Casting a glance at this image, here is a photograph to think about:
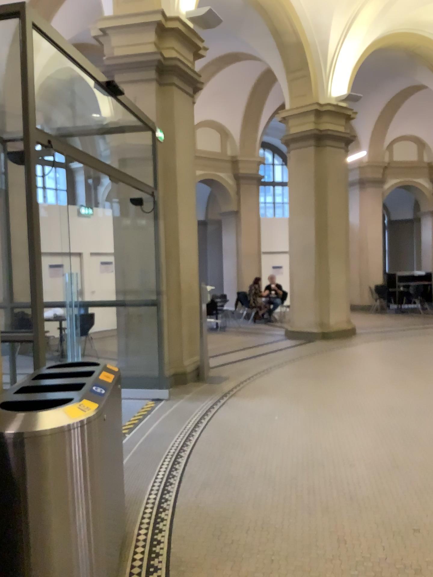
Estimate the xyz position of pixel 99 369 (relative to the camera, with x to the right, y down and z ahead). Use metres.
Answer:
(-0.65, 0.46, 2.69)

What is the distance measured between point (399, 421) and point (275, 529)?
88.8 inches

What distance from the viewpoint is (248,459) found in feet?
12.7

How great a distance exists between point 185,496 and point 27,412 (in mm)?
1724

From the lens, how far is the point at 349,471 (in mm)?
3602

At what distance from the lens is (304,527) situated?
9.38ft

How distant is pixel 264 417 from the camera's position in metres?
4.89

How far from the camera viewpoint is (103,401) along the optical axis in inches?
96.1

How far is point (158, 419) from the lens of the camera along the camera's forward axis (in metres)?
4.92

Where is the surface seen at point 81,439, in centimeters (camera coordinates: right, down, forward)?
(-54, 60, 192)

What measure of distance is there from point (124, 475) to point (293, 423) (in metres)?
1.77

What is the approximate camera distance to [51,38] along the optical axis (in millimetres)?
3469

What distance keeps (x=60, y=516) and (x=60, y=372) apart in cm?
90

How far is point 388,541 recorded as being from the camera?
272 cm

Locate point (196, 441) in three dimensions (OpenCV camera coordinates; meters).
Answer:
(-0.19, 1.36, 4.28)

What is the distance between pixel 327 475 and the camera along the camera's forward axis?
3535 mm
